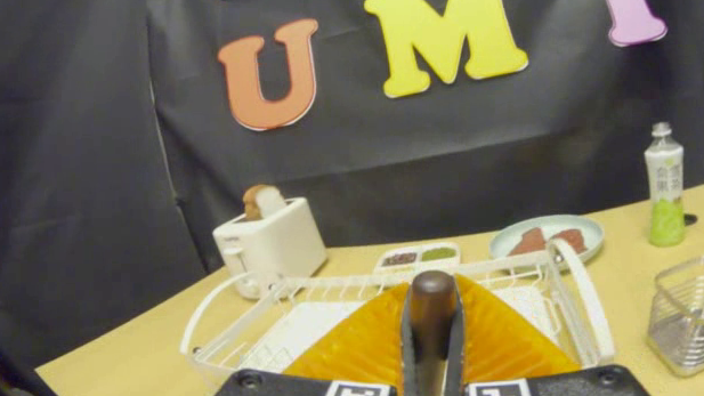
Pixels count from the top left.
Query: Say the depth of the white toaster at (272, 243).
Result: 61.6 cm
Query: What's the additional depth of point (508, 69) compared with point (660, 354)?
Result: 51.8 cm
Query: In this image, which is closer: point (584, 160) or the pale round dish at (549, 228)?
Result: The pale round dish at (549, 228)
Query: I need to know: is point (688, 82) nearer the camera than point (138, 250) is?
Result: Yes
Query: How far from the camera would you say point (363, 93) is?
Result: 87.1 cm
Query: what is distance of point (695, 175) to the camera
Result: 61.3 cm
Query: Roughly how far is the white toaster at (272, 243) from the pale round dish at (549, 228) in the actual scene?
Result: 50.7 cm
